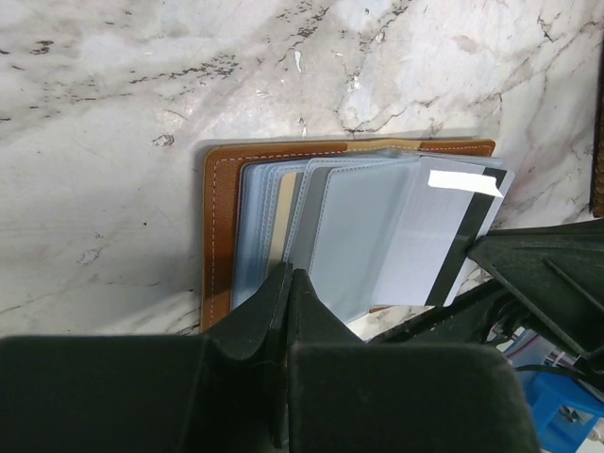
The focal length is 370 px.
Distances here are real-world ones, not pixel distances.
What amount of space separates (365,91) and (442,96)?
4.9 centimetres

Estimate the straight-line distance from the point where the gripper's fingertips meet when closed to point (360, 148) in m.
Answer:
0.061

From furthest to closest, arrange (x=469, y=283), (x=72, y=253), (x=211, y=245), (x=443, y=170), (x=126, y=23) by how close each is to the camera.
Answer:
(x=469, y=283), (x=443, y=170), (x=211, y=245), (x=72, y=253), (x=126, y=23)

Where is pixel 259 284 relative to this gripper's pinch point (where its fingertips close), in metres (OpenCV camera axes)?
(-0.012, 0.003, 0.003)

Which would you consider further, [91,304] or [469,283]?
[469,283]

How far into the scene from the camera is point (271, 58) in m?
0.117

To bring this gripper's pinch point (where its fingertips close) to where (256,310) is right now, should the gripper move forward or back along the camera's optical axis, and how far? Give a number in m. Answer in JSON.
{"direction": "back", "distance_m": 0.053}

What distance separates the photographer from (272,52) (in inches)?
4.59

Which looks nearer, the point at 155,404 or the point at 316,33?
the point at 155,404

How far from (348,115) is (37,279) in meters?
0.121

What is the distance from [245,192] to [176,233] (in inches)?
1.10

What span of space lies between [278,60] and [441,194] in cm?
10.0

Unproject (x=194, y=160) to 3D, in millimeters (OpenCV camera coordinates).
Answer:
(-36, -23, 120)

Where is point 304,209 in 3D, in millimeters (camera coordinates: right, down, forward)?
(0, -8, 143)

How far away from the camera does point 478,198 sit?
0.603 feet

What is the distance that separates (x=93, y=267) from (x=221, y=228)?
4.3cm

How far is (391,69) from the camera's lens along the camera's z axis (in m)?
0.147

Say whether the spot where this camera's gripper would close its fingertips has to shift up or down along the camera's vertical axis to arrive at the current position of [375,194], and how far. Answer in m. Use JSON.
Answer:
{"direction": "up", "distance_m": 0.034}

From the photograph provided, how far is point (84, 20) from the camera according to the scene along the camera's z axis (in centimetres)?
8.7

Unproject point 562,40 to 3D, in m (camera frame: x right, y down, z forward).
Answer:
(0.144, -0.107, 0.204)

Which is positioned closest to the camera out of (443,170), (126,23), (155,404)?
(155,404)

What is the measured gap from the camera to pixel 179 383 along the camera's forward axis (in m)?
0.033

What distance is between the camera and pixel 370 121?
0.506 ft

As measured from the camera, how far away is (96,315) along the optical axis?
128 millimetres

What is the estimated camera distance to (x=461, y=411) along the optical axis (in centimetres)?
2.9

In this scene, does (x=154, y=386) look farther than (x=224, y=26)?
No
